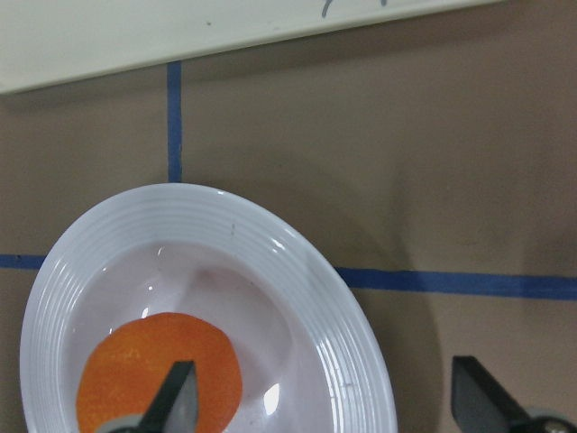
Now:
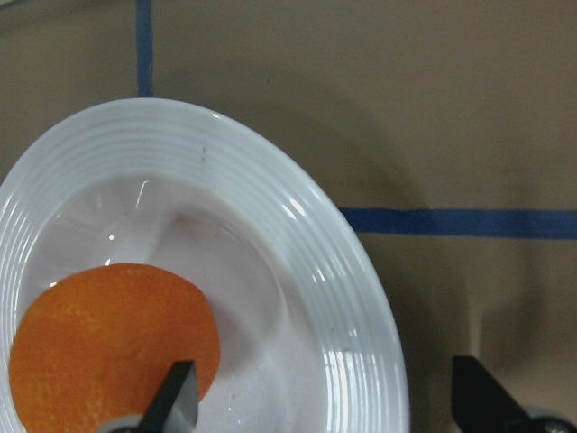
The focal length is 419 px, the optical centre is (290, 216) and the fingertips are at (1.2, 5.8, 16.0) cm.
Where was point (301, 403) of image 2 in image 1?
[309, 428]
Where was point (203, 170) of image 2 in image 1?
[231, 241]
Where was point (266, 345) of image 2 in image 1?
[280, 378]
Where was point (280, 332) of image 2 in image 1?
[292, 368]
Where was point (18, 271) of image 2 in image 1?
[65, 318]
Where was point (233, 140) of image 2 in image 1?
[257, 220]
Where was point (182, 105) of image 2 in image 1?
[214, 190]
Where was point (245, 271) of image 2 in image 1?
[262, 319]
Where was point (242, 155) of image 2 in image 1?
[265, 233]
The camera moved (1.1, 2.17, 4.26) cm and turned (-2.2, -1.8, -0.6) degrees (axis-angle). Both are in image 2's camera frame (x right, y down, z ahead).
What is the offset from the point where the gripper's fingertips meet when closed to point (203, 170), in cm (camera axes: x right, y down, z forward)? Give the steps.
Same point in image 1: (231, 241)
Lens distortion: small
Corrected for the turn = (231, 241) rotated by (2.2, 1.8, 0.6) degrees = (244, 224)
Parallax in y = 224 - 170 = 54 px
Pixels from centre = 224 - 216 = 8 px
Depth = (focal length * move down - pixels from centre * move ahead) / parallax = (419 * 2.17 - 8 * 4.26) / 54 = (909.23 - 34.08) / 54 = 875.15 / 54 = 16.2 cm
Right of the camera = (x - centre x) * depth / focal length = (203 - 290) * 16.2 / 419 = -3.4 cm
Down from the camera = (y - centre y) * depth / focal length = (170 - 216) * 16.2 / 419 = -1.8 cm
From the fingertips = (right, down, depth) - fingertips = (-3.4, -1.8, 16.2) - (1.2, 5.8, 16.0) = (-4.6, -7.6, 0.2) cm
If I closed now, would that point be between the fingertips? no
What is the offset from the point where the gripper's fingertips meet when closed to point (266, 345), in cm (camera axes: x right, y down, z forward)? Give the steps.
Same point in image 1: (280, 378)
Lens distortion: small
Corrected for the turn = (280, 378) rotated by (2.2, 1.8, 0.6) degrees = (292, 360)
Parallax in x = 292 - 266 = 26 px
Pixels from centre = 292 - 290 = 2 px
Depth = (focal length * move right - pixels from centre * move ahead) / parallax = (419 * 1.1 - 2 * 4.26) / 26 = (460.9 - 8.52) / 26 = 452.38 / 26 = 17.4 cm
Right of the camera = (x - centre x) * depth / focal length = (266 - 290) * 17.4 / 419 = -1.0 cm
Down from the camera = (y - centre y) * depth / focal length = (345 - 216) * 17.4 / 419 = 5.4 cm
From the fingertips = (right, down, depth) - fingertips = (-1.0, 5.4, 17.4) - (1.2, 5.8, 16.0) = (-2.2, -0.4, 1.4) cm
If I closed now, would that point be between the fingertips? maybe
